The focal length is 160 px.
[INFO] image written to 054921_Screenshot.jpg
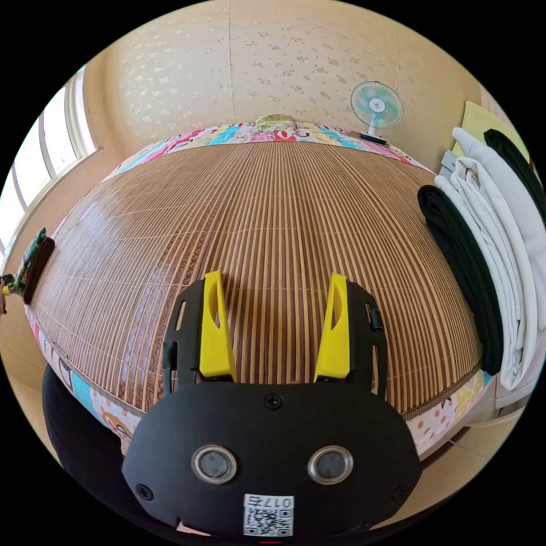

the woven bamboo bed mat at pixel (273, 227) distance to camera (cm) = 22.0
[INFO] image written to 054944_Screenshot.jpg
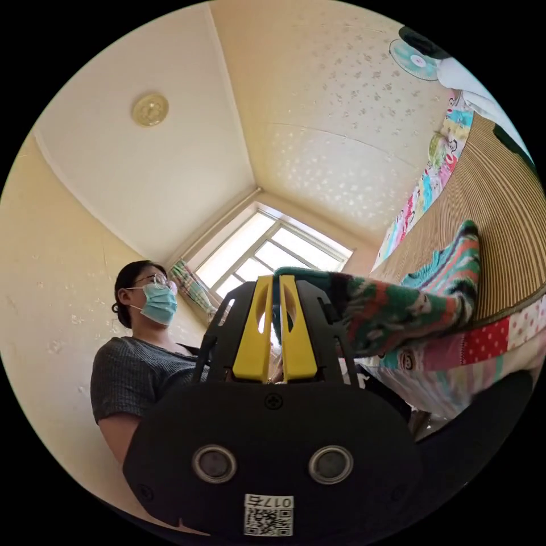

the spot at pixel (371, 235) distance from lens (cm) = 203.0
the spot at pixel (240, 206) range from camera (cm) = 284.6
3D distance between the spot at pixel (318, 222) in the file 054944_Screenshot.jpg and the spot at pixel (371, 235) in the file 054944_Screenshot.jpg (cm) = 85.9
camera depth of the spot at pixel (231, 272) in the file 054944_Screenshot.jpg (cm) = 261.1
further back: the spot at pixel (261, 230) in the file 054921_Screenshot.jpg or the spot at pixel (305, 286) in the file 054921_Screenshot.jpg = spot at pixel (261, 230) in the file 054921_Screenshot.jpg
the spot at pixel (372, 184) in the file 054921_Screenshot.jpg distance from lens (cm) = 32.3
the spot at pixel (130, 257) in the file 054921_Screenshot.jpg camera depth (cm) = 19.8
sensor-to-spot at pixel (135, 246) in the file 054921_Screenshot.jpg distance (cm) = 21.1
